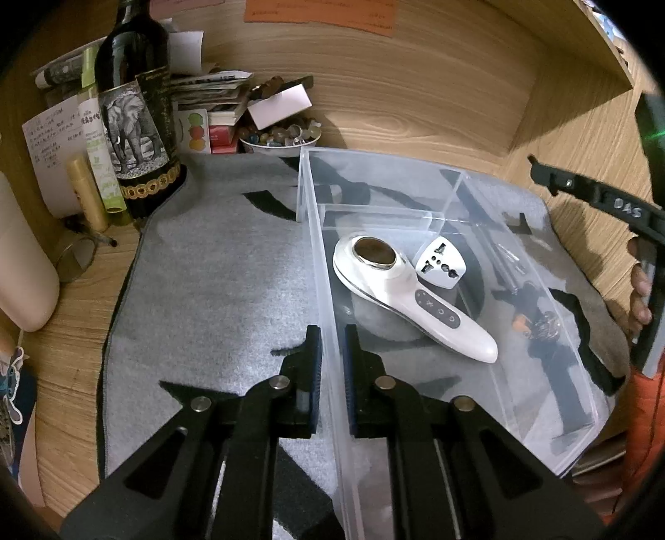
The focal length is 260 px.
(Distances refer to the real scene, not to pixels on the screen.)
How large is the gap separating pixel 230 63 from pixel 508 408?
49.4cm

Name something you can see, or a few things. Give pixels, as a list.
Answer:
- clear bin [316, 233]

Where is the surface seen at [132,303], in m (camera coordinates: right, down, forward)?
(-0.160, 0.028, 0.158)

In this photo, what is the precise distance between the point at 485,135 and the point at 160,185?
1.752ft

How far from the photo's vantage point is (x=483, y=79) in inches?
11.67

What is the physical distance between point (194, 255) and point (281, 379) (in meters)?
0.164

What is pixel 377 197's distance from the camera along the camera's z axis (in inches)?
9.26

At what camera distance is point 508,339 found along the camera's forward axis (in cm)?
18.2

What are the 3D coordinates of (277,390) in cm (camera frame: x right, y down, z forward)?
(-1.8, 3.9, 7.4)

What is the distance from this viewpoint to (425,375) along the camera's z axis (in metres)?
0.161

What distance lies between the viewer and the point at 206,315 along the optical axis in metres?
0.166

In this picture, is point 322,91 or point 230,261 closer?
point 230,261

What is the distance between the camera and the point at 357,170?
209mm

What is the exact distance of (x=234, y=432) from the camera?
0.054m

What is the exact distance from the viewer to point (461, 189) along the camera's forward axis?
0.724ft

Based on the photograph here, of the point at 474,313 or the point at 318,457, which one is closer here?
the point at 318,457

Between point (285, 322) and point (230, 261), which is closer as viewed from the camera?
point (285, 322)

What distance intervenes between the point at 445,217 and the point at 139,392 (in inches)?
12.37
